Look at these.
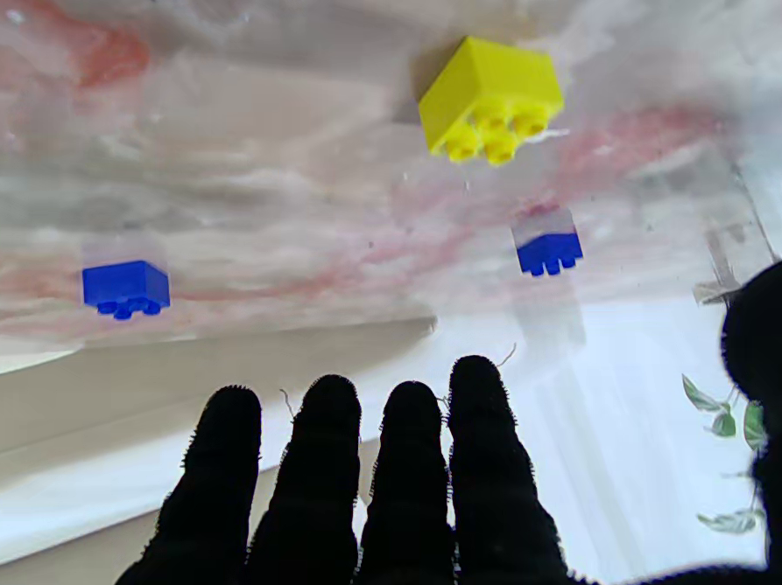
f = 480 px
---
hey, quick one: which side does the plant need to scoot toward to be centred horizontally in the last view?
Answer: left
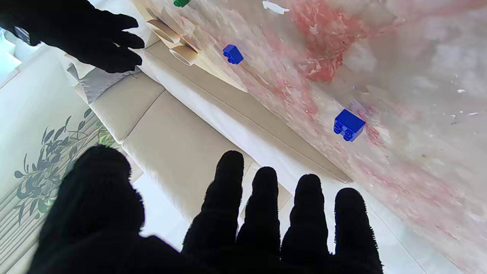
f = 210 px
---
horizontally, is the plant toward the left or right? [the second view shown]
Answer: left
